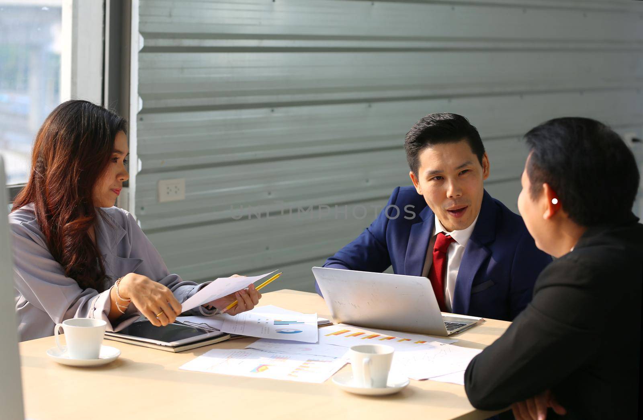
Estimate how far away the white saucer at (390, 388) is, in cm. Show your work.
Edges: (331, 379), (408, 384)
True size ~ 14.6 cm
Size in the image = sqrt((408 - 331)**2 + (384 - 379)**2) = 77 px
Focal length ~ 1500 px
Depth = focal length * true size / size in the image = 1500 * 14.6 / 77 = 284.4 cm
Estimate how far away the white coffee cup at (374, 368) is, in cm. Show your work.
Edges: (349, 355), (393, 355)
True size ~ 8.4 cm
Size in the image = 393 - 349 = 44 px
Depth = focal length * true size / size in the image = 1500 * 8.4 / 44 = 286.4 cm
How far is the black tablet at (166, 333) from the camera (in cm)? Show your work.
Edges: (105, 332), (227, 335)
True size ~ 25.9 cm
Size in the image = sqrt((227 - 105)**2 + (335 - 332)**2) = 122 px
Depth = focal length * true size / size in the image = 1500 * 25.9 / 122 = 318.4 cm
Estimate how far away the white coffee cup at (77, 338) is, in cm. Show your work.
Edges: (54, 335), (104, 335)
True size ~ 9.8 cm
Size in the image = 104 - 54 = 50 px
Depth = focal length * true size / size in the image = 1500 * 9.8 / 50 = 294.0 cm
